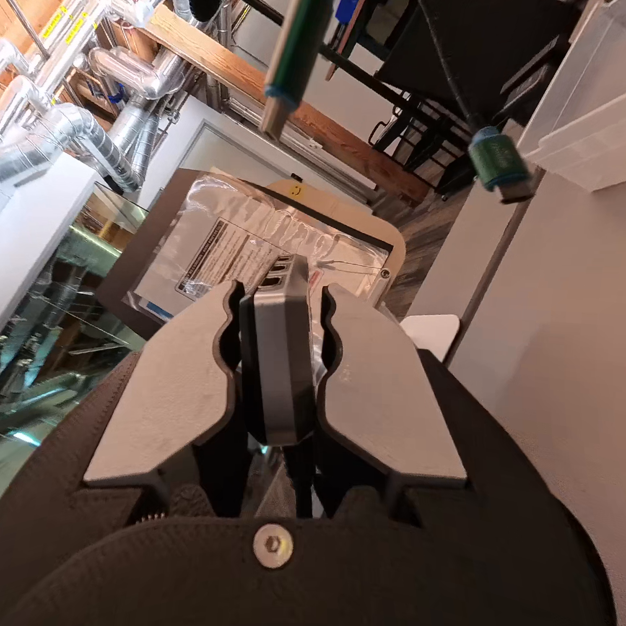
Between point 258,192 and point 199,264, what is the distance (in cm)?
13.8

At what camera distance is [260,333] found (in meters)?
0.086

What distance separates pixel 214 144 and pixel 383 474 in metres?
4.618

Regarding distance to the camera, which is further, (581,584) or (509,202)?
(509,202)

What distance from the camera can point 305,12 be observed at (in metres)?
0.084

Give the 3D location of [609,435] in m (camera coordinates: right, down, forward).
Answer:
(0.218, 0.091, 0.274)

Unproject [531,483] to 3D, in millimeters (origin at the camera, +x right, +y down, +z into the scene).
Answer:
(39, 31, 66)

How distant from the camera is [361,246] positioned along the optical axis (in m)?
0.475

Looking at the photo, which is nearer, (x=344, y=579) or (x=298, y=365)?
(x=344, y=579)

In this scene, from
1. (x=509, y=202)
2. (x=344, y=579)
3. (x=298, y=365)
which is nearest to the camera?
(x=344, y=579)

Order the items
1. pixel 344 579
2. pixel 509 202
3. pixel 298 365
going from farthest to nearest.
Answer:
pixel 509 202, pixel 298 365, pixel 344 579

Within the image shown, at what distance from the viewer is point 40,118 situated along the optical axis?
2.173m

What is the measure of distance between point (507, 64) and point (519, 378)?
0.904 m

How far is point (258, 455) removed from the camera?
137.91 inches

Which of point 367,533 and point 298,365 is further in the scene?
point 298,365

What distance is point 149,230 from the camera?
555mm

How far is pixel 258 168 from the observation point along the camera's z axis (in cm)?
413.5

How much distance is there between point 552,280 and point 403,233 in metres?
2.881

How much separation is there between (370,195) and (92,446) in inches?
208.20

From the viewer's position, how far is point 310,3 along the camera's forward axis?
8.4 cm

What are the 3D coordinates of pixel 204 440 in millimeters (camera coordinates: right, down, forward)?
(-22, 26, 67)

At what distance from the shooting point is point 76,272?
3838 millimetres

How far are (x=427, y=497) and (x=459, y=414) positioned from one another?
0.023 m
